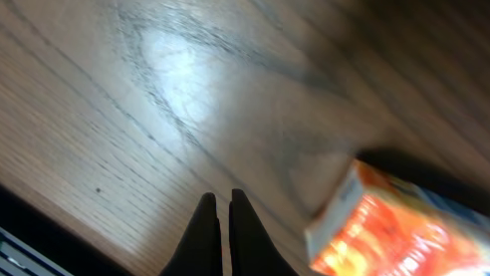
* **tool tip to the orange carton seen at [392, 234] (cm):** 8.4
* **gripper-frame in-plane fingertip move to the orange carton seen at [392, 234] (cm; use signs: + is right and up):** (7.2, -3.4)
